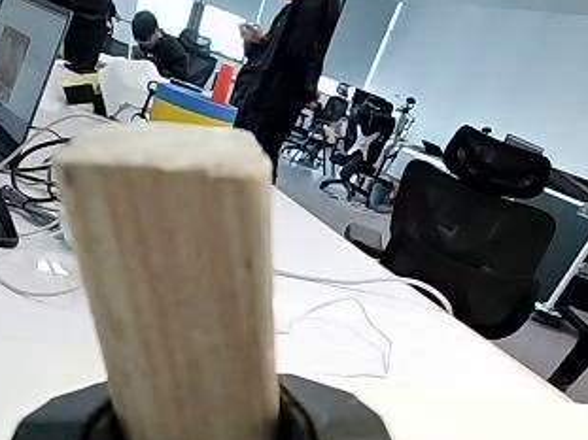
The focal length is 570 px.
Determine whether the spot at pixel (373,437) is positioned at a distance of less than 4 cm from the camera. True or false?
false
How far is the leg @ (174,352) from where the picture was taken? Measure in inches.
Somewhere near 2.8 in.
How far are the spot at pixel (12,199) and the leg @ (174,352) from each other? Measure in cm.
Estimated: 79.1 cm.
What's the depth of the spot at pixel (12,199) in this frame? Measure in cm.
It's 76.8 cm away.
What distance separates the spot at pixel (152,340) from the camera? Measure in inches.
Estimated at 2.8 in.
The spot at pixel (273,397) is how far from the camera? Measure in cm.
About 7.6 cm from the camera.
